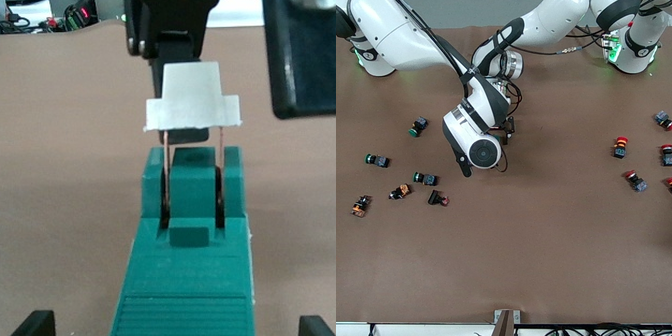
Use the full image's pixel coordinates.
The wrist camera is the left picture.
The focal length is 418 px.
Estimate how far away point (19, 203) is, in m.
0.24
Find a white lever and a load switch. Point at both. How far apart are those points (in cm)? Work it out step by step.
White lever: pixel (192, 106), depth ~ 17.6 cm
Load switch: pixel (181, 313), depth ~ 12.5 cm
Offset across the image ~ 7.1 cm
Depth offset = 17.6 - 12.5 = 5.1 cm
Distance = sqrt(offset across the image**2 + depth offset**2) = sqrt(7.1**2 + 5.1**2) = 8.7 cm
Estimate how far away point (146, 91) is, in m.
0.41
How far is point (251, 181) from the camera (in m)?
0.25
